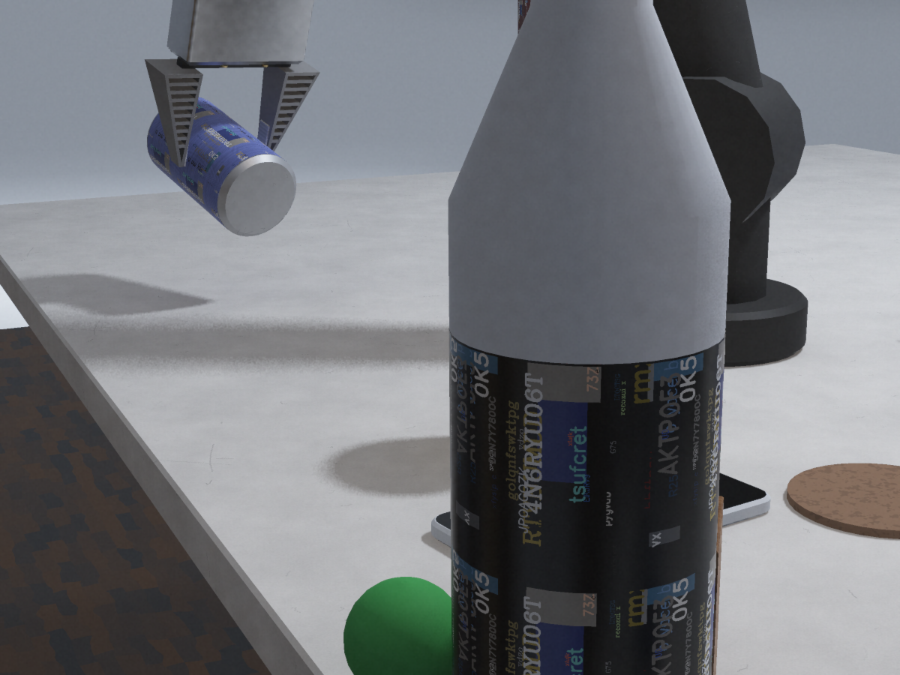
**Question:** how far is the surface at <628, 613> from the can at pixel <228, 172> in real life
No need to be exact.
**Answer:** 70 cm

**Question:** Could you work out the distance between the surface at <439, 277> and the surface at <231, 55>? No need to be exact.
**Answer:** 26 cm

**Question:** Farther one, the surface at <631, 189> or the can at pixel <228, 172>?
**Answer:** the can at pixel <228, 172>

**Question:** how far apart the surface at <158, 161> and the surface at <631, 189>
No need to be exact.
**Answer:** 79 cm

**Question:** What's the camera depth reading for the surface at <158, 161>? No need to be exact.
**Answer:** 109 cm

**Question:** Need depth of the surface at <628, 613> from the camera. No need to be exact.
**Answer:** 37 cm

